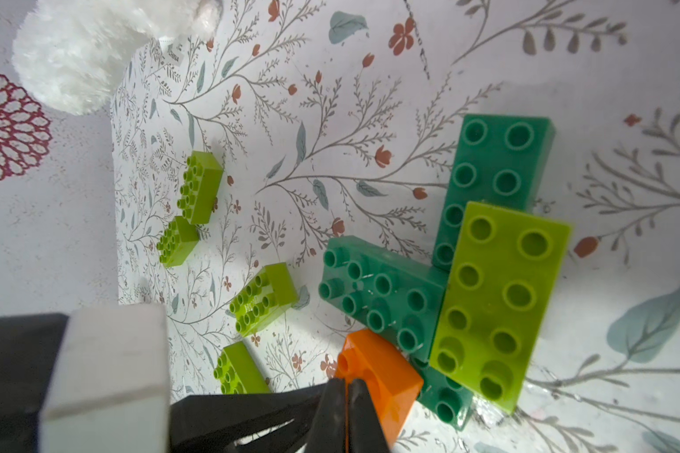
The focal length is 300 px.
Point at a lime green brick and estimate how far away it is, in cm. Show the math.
Position in the image: (510, 249)
Opposite edges: (472, 390), (520, 212)
Size in pixels = √((520 - 472)² + (390 - 212)²) = 184 px
Actual size ≈ 6.0 cm
Distance from the camera = focal length × actual size / size in pixels = 300 × 6.0 / 184 = 9.8 cm
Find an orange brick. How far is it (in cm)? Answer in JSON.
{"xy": [371, 360], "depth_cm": 13.0}
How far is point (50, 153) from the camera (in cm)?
54.5
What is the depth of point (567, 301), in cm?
12.1
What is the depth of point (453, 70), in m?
0.15
